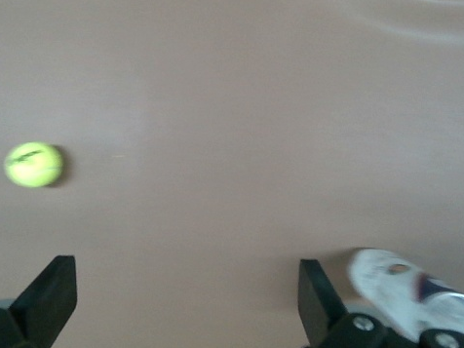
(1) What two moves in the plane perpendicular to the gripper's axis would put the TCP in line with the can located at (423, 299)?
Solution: right: 238 millimeters, down: 133 millimeters
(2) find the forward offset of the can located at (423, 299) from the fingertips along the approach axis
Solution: 228 millimeters
